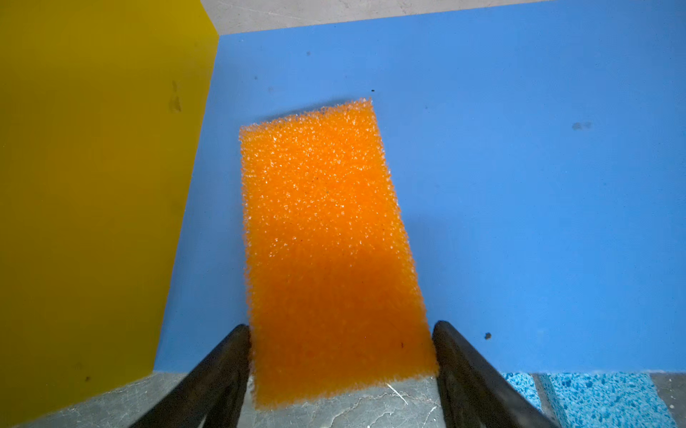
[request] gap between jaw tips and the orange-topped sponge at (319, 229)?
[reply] 0.042 metres
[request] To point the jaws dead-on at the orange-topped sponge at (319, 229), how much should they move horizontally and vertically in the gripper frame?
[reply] left 0.009 metres / up 0.033 metres
